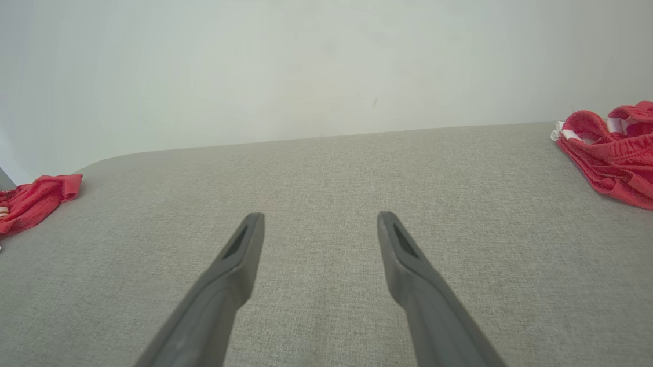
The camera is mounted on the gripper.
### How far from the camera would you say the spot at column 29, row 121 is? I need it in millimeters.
That's 771 millimeters.

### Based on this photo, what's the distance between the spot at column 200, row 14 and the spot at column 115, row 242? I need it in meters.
It comes to 0.454 meters.

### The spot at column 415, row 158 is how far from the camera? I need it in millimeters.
324 millimeters.

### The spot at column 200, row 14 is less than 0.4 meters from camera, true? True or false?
false

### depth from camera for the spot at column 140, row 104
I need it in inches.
It's about 26.2 inches away.

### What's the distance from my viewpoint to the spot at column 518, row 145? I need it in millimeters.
Close to 320 millimeters.

